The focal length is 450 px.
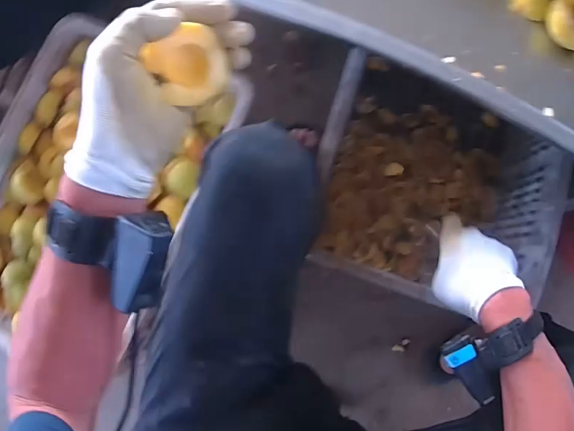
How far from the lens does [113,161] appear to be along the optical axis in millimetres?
262

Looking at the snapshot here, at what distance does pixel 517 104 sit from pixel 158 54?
1.132ft

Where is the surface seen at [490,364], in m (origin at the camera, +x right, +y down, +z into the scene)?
(0.201, 0.142, 0.381)

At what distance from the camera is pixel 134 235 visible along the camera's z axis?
0.259 metres

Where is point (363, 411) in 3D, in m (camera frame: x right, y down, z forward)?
(0.156, 0.363, 0.773)

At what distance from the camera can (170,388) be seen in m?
0.398

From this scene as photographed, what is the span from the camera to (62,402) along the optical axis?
0.283 m

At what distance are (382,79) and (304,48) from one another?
163 mm

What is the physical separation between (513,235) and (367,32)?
1.398ft

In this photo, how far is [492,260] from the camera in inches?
16.54

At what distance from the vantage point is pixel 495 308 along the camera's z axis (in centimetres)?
38.5

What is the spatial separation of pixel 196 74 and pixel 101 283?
6.39 inches

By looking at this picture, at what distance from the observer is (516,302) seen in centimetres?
38.3

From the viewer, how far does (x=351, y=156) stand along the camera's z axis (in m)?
0.800

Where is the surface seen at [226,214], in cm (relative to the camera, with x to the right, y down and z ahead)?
(-4.8, -0.1, 35.8)

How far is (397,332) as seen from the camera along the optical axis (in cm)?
82.2
